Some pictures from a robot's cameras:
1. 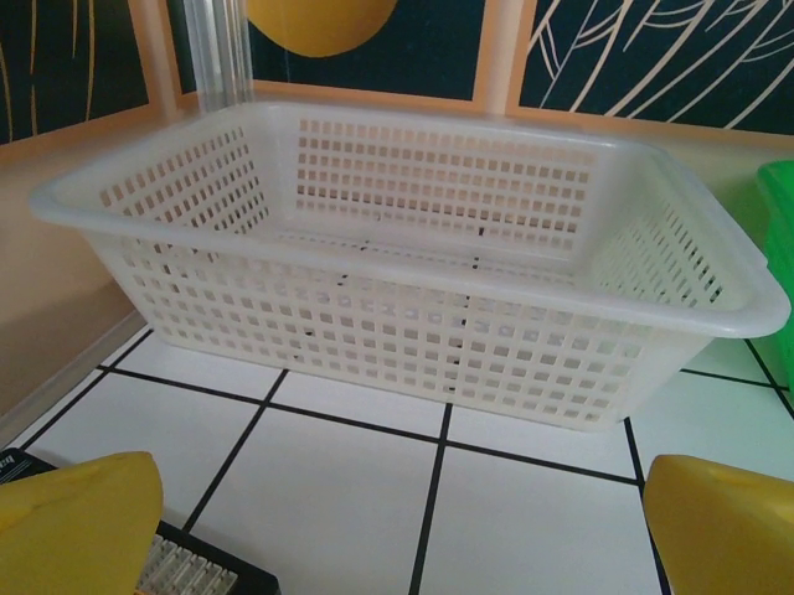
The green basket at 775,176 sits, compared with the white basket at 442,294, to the right in the photo.
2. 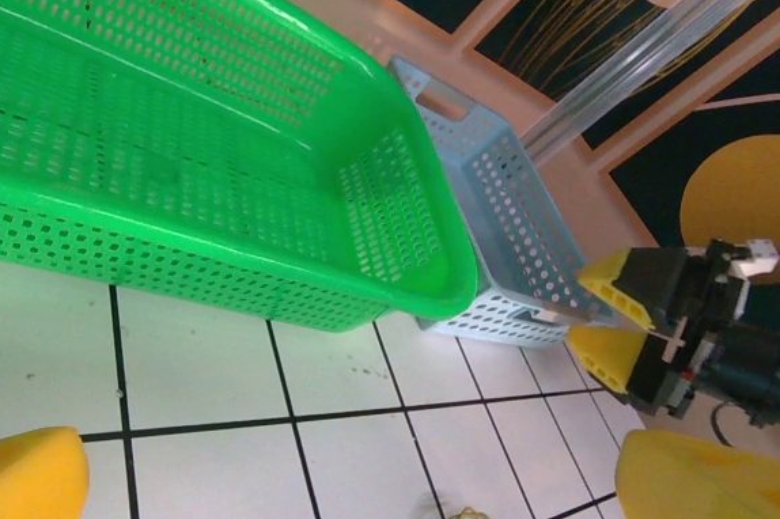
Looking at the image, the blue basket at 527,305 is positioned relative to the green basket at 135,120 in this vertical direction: down.
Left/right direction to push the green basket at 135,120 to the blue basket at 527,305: right.
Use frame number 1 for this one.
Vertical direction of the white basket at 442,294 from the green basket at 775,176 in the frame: down
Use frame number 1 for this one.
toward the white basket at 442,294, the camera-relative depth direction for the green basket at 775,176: closer
